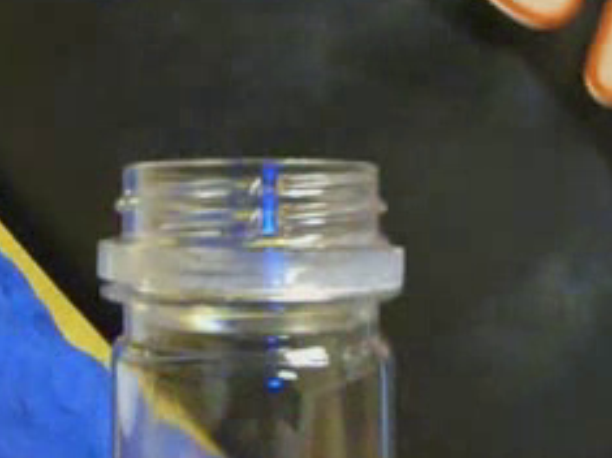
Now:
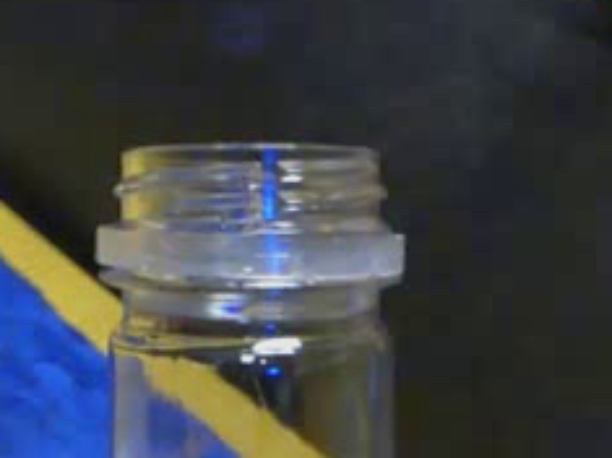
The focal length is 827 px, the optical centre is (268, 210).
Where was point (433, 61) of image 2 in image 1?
[300, 2]
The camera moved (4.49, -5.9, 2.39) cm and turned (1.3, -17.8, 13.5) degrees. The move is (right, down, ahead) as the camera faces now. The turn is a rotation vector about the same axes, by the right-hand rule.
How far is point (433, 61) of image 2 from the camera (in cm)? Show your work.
Same point in image 1: (300, 2)
Lens distortion: too large to triangulate
Estimated depth ≈ 45.7 cm
